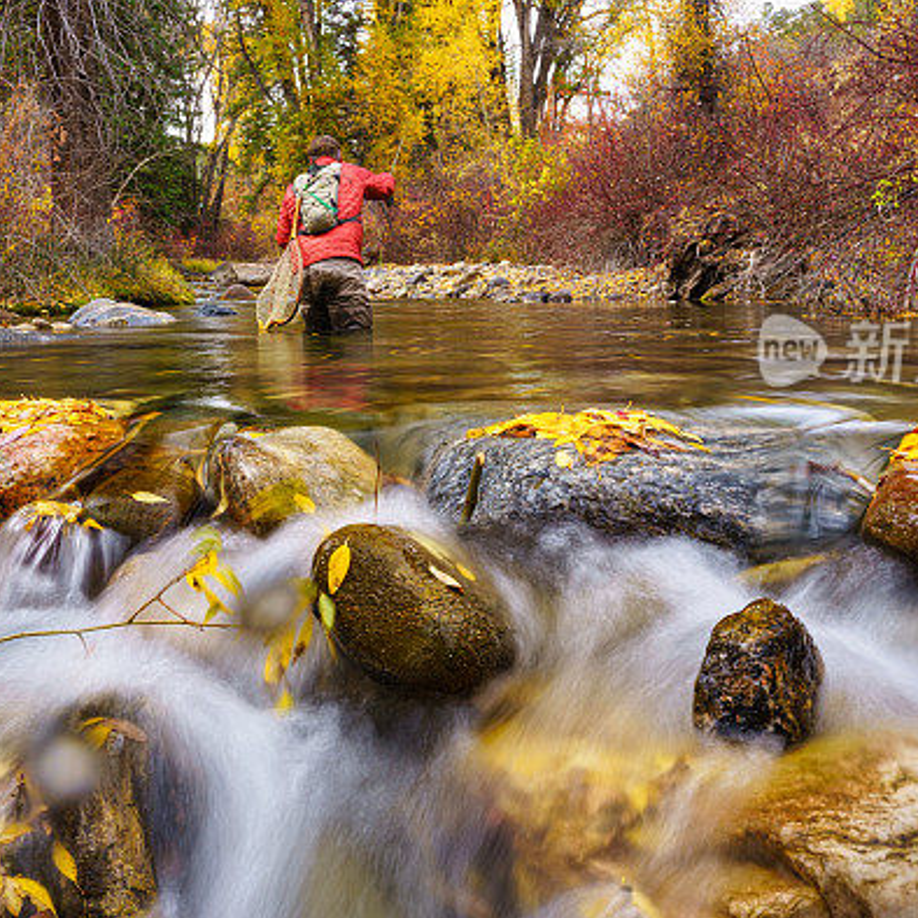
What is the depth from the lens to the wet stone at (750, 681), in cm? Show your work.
Opposite edges: (761, 597), (761, 738)
Physical size parallel to the image plane ≈ 31.9 cm
Size in the image = 738 - 597 = 141 px
Focal length ≈ 840 px
Depth = focal length · physical size / size in the image = 840 · 31.9 / 141 = 190.0 cm
